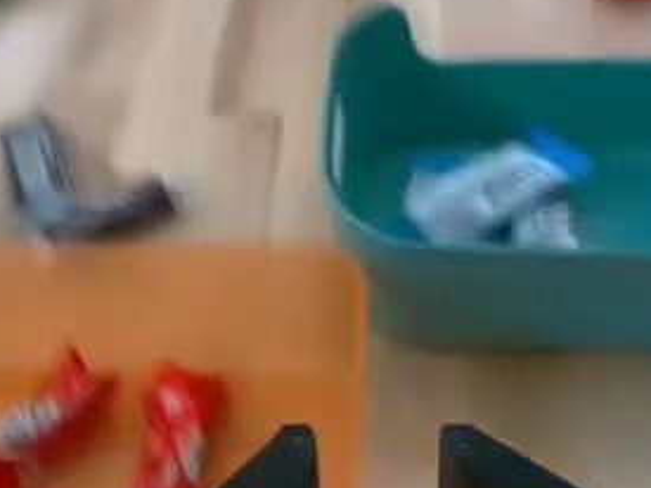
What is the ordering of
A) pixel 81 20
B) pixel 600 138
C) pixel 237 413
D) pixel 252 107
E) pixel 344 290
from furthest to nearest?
pixel 81 20
pixel 252 107
pixel 600 138
pixel 237 413
pixel 344 290

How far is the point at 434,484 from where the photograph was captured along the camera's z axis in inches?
10.87

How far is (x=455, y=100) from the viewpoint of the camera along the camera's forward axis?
37.1 cm

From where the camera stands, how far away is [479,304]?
27.6 cm

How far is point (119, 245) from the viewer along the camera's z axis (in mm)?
362

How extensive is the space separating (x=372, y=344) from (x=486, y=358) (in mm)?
47

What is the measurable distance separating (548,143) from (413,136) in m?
0.07

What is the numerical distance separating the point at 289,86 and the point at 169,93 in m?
0.07

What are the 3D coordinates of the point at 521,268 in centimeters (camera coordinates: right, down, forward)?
(6.4, 0.9, 25.3)

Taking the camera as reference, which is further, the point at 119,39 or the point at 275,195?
the point at 119,39

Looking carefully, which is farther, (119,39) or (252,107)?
(119,39)

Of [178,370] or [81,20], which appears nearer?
[178,370]

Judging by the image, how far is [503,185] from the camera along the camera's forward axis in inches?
13.50

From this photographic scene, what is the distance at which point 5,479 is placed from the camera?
26.8 cm

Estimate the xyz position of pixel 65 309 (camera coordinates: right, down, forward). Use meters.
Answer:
(-0.102, 0.026, 0.297)

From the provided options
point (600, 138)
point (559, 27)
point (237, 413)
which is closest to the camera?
point (237, 413)

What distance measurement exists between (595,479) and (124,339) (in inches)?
7.39

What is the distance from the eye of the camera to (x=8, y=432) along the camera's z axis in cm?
26.9

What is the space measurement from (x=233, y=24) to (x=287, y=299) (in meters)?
0.26

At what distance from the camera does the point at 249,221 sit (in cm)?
37.2

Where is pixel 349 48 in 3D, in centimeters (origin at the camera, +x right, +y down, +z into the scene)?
(1.0, -8.2, 33.5)

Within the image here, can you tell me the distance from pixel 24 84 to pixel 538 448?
1.160 feet

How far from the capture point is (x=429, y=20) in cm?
47.7
